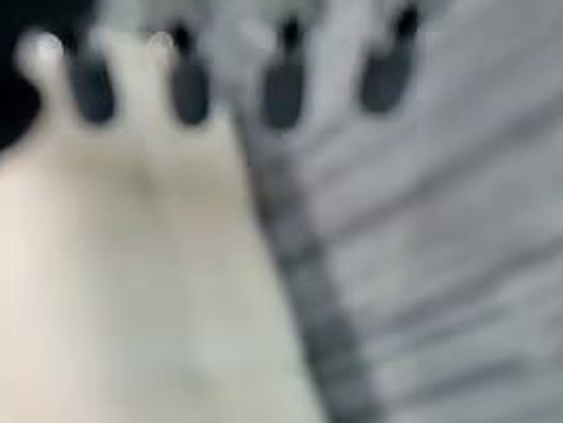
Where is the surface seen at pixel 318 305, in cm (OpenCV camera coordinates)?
(4.9, 12.6, 88.9)

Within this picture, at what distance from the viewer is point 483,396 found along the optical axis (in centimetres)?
74.7

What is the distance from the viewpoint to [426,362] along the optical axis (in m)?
0.789

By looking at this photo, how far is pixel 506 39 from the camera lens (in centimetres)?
72.8

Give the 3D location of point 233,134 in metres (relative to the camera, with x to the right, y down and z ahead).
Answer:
(-0.070, -0.113, 0.975)

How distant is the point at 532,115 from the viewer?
0.706 metres

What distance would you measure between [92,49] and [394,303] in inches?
27.67

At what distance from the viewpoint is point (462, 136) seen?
0.761 meters

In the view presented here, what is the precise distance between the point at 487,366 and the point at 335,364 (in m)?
0.202

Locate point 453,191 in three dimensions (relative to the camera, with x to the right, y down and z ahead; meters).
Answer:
(0.195, -0.022, 0.770)

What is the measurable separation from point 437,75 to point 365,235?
8.34 inches

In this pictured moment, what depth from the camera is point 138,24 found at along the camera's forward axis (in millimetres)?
218

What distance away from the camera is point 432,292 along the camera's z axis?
2.585 feet

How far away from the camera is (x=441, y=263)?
30.78 inches

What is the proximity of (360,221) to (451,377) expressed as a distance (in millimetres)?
219

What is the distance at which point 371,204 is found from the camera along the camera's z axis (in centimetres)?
84.6
